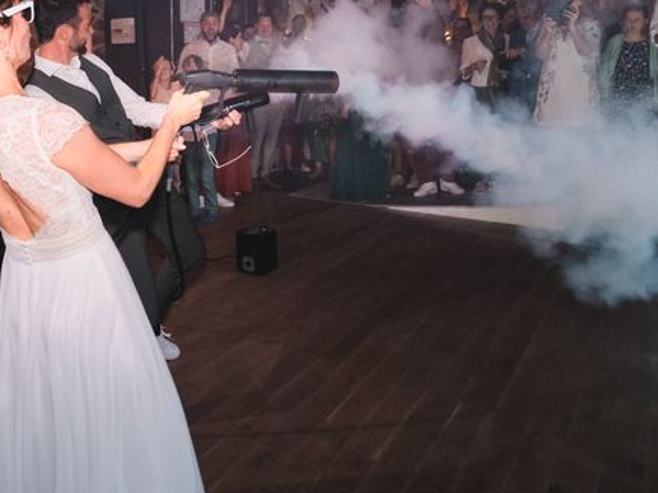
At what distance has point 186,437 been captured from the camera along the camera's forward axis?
5.94 ft

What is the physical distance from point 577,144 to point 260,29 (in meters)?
3.57

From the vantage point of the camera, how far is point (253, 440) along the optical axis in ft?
8.91

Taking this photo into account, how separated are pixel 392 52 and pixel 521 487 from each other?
5099 millimetres

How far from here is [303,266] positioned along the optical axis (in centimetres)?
494

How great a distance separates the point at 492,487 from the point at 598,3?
480 centimetres

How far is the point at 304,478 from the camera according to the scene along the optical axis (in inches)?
96.8

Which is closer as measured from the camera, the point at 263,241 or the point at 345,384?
the point at 345,384

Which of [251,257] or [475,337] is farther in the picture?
[251,257]

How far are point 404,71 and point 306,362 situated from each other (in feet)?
13.1

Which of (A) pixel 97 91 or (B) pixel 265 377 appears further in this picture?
(B) pixel 265 377

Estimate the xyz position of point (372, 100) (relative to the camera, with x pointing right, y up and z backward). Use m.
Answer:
(0.45, 1.49, -6.85)

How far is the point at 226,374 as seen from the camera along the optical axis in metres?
3.30

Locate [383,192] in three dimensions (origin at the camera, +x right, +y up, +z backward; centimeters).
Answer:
(57, 56, -710)

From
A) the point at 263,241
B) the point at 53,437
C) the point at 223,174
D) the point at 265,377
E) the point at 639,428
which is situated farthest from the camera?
the point at 223,174

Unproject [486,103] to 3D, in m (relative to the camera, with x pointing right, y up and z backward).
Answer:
(1.51, 1.37, -6.39)

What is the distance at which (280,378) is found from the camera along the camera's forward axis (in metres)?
3.24

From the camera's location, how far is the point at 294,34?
7.30 meters

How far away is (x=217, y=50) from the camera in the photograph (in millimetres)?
7009

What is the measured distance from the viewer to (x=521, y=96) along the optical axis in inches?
247

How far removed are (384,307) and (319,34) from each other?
13.1 feet

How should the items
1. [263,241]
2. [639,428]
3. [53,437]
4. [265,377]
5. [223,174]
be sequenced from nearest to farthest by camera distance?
1. [53,437]
2. [639,428]
3. [265,377]
4. [263,241]
5. [223,174]

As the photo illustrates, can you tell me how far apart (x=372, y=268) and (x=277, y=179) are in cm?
367
